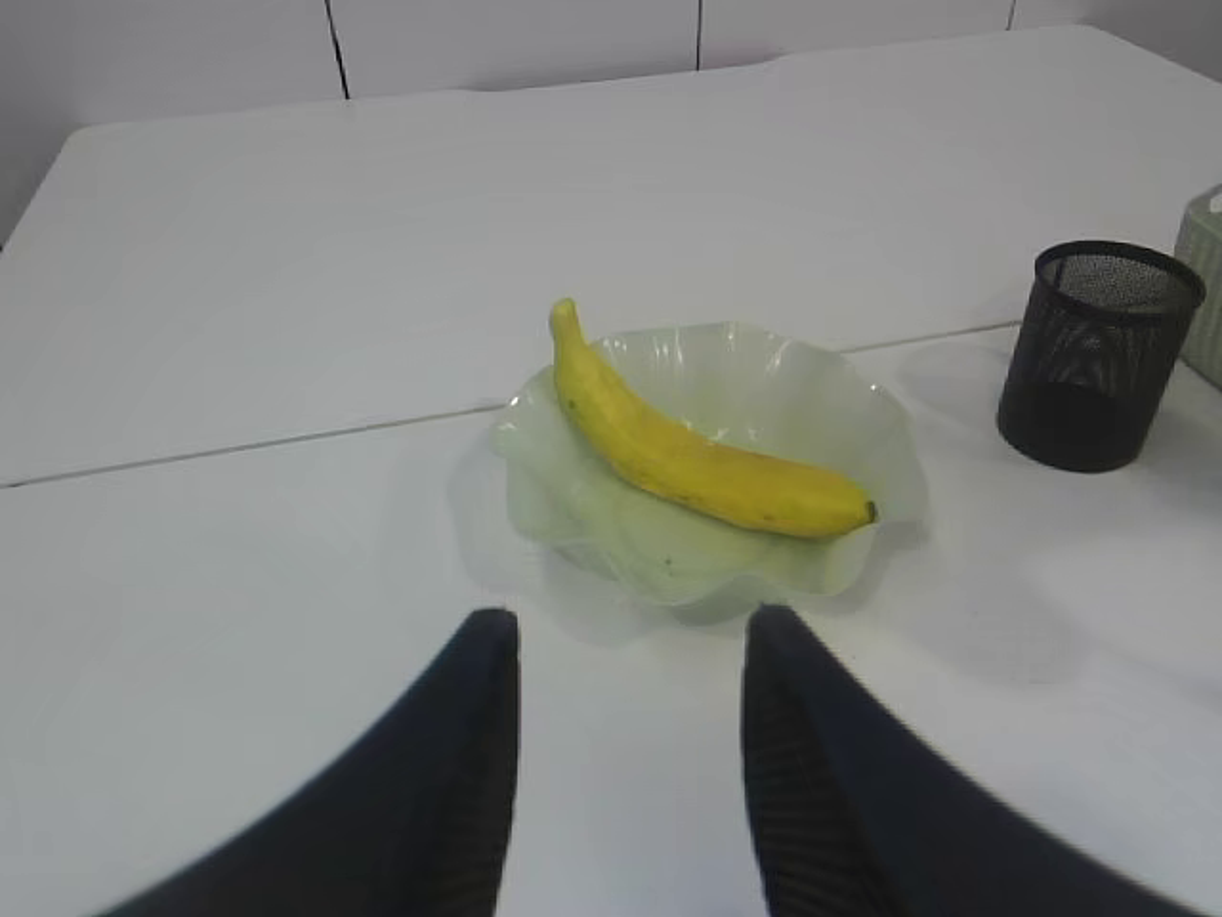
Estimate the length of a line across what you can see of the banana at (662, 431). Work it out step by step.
True size: about 17.4 cm
Endpoints: (554, 362), (826, 536)
Size in the image = sqrt((826 - 554)^2 + (536 - 362)^2) = 323 px
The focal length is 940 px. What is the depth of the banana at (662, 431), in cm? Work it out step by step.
Distance from the camera = focal length * true size / size in the image = 940 * 17.4 / 323 = 50.6 cm
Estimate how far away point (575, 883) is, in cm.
36.0
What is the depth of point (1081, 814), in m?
0.38
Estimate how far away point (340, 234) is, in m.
0.80
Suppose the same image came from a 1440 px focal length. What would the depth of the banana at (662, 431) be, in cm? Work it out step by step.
Distance from the camera = focal length * true size / size in the image = 1440 * 17.4 / 323 = 77.6 cm
